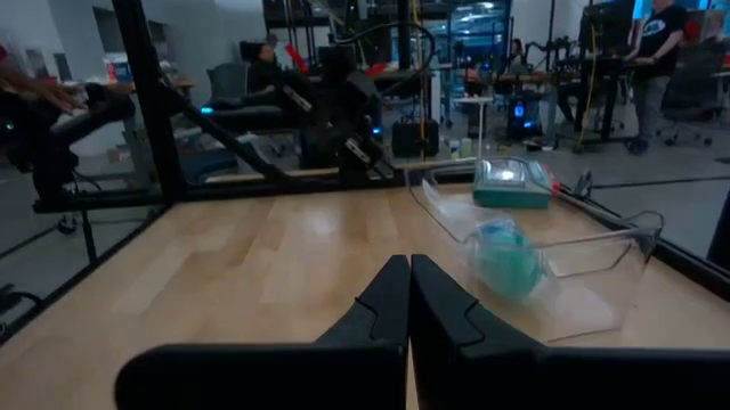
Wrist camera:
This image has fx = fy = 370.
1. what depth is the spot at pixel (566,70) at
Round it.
It's roughly 417 cm from the lens.
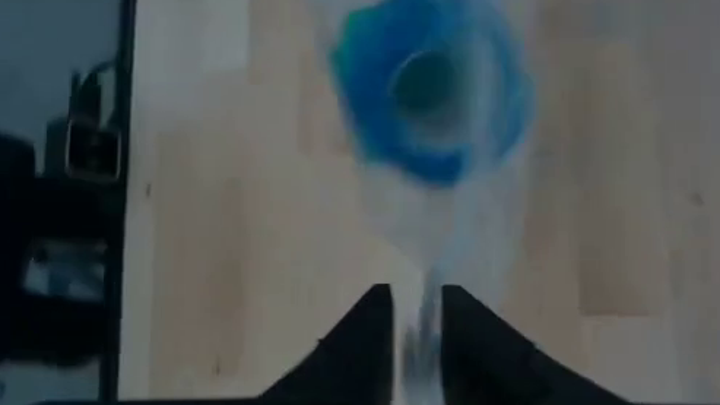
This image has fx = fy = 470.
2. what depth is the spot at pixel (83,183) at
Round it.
It's roughly 36 cm from the lens.
